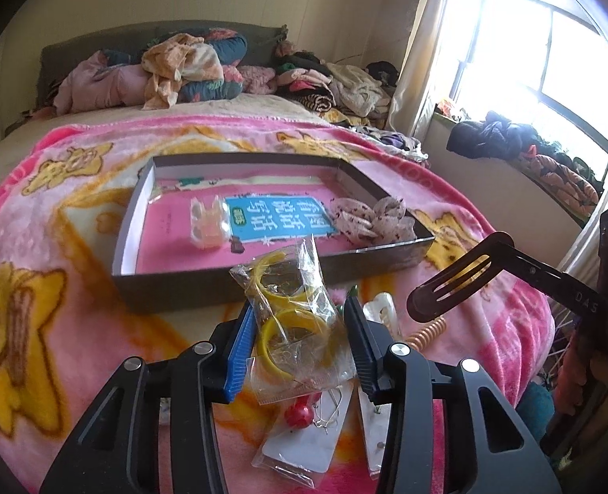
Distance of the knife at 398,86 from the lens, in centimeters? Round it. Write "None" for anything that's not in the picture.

None

Where in the image can you see the box? Write "None" for anything that's not in the picture.

182,287

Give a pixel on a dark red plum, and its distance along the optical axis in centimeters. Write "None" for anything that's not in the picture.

None

